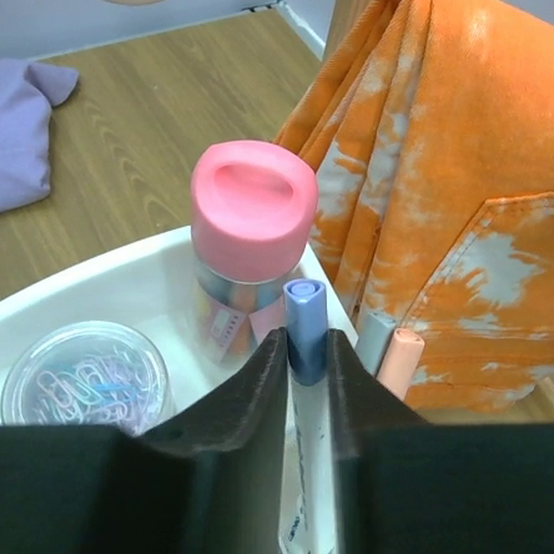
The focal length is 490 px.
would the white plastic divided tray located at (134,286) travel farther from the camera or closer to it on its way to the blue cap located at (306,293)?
Closer
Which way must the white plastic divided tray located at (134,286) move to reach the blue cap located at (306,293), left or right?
Right
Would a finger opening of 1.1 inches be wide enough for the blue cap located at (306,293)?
Yes
